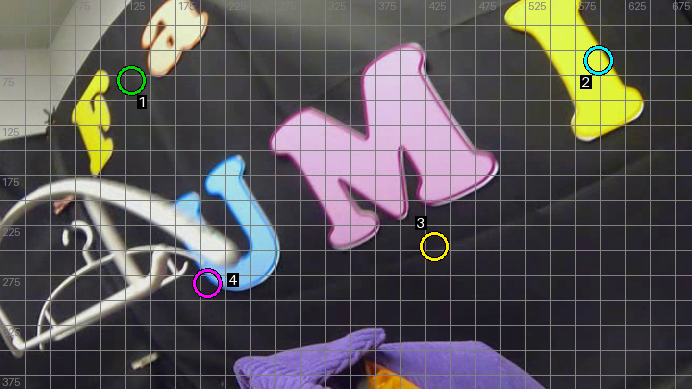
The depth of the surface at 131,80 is 30 inches.
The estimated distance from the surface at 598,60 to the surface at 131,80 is 42 inches.
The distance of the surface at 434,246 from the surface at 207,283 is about 22 inches.
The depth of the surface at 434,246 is 21 inches.
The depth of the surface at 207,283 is 30 inches.
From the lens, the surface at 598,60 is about 15 inches away.
